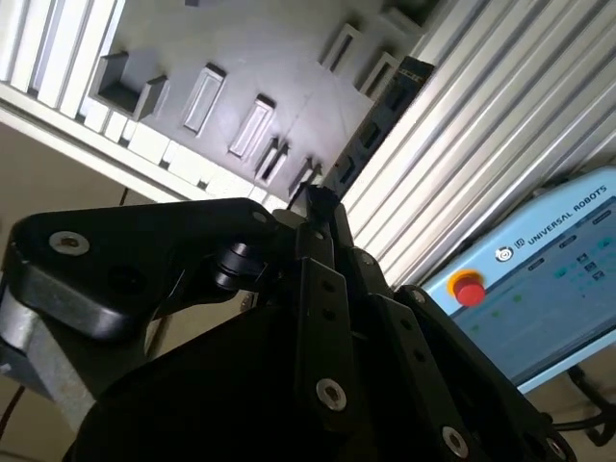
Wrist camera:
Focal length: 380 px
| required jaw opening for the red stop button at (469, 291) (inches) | 1.1 |
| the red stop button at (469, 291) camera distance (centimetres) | 37.2 |
